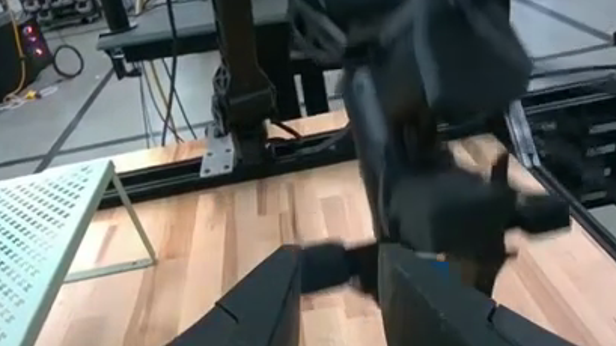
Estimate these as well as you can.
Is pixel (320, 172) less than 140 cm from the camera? Yes.
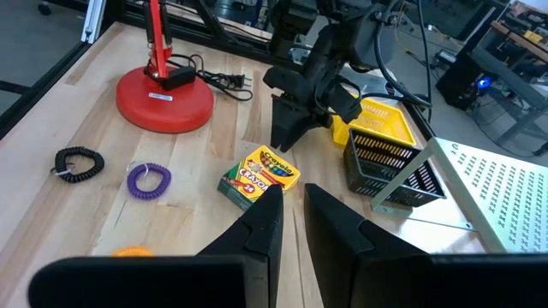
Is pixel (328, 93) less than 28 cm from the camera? No.
